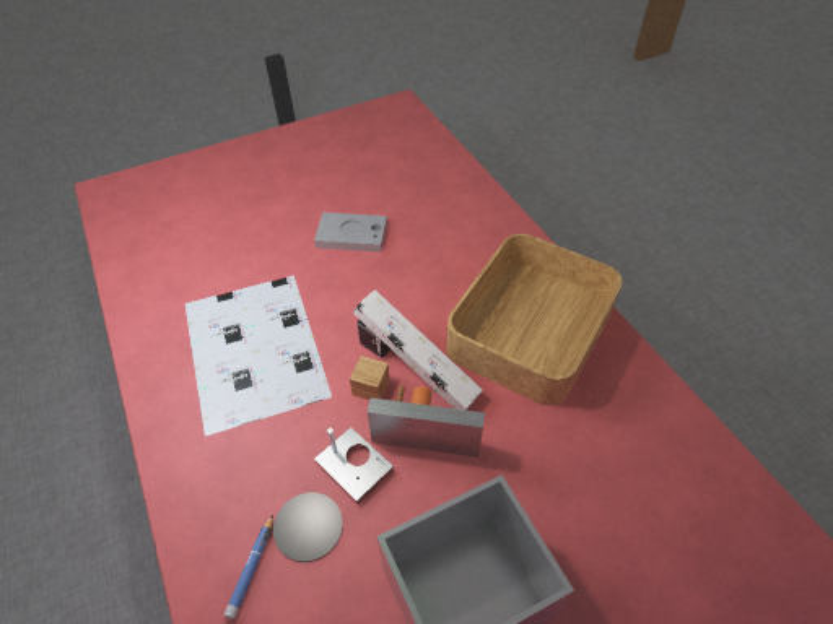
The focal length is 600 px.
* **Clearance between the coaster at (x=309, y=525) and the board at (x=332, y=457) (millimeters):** 21
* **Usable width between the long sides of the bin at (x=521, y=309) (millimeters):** 214
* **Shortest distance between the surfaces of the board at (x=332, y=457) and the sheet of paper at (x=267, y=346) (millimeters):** 75
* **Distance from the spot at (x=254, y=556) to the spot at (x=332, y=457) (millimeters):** 175
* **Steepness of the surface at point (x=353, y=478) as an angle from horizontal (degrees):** 0
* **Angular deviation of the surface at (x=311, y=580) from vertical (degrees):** 90
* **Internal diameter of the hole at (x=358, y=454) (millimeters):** 38
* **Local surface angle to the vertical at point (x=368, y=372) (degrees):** 90
